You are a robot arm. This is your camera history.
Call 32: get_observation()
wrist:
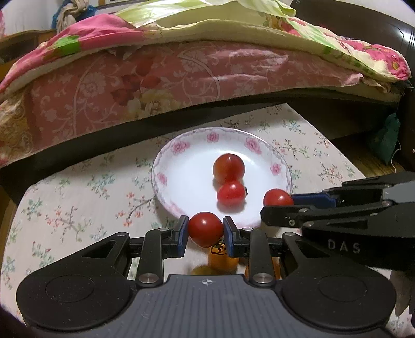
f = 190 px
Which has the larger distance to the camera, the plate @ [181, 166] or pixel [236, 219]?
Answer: the plate @ [181, 166]
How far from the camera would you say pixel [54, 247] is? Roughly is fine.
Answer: 182mm
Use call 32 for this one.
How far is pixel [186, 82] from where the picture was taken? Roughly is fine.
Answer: 288mm
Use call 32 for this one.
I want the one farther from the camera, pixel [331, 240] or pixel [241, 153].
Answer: pixel [241, 153]
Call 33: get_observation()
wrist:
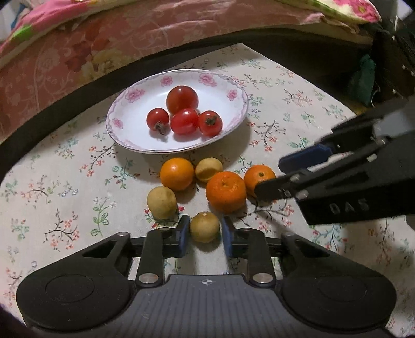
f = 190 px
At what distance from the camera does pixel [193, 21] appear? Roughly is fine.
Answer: 270mm
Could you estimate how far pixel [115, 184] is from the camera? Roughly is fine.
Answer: 199mm
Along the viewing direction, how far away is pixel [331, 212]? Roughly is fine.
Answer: 82mm
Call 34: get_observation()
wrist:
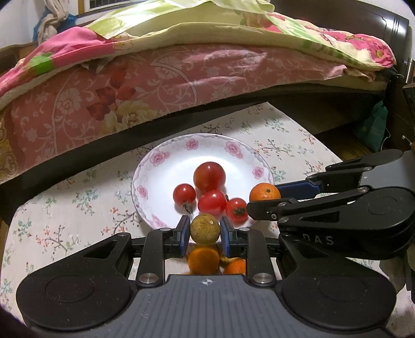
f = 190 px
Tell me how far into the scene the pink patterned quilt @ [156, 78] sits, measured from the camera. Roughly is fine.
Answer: 270mm
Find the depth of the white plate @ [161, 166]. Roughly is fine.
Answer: 283mm
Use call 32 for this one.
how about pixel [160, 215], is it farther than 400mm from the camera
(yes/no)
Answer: no
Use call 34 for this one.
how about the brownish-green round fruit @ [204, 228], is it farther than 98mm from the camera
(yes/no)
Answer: yes
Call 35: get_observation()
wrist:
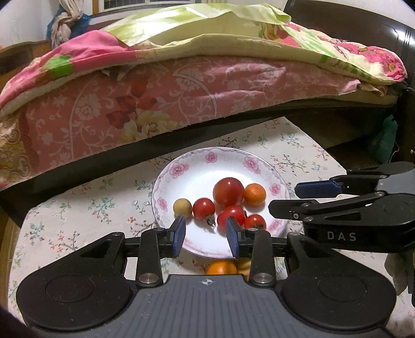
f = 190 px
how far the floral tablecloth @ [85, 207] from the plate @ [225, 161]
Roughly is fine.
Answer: 238mm
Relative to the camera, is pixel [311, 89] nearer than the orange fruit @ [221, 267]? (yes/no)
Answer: no
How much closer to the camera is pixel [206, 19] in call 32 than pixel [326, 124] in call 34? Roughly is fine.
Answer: 324mm
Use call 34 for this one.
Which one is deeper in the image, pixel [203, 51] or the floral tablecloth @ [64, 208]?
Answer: pixel [203, 51]
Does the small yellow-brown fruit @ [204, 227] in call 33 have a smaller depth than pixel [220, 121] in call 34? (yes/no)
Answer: yes
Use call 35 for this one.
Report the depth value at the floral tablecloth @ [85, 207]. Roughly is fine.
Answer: 260mm
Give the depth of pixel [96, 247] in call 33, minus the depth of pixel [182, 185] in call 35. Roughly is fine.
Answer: -210mm
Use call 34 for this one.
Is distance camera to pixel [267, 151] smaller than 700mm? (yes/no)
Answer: yes
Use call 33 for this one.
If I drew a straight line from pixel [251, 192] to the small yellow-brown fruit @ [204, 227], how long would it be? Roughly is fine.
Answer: 59mm
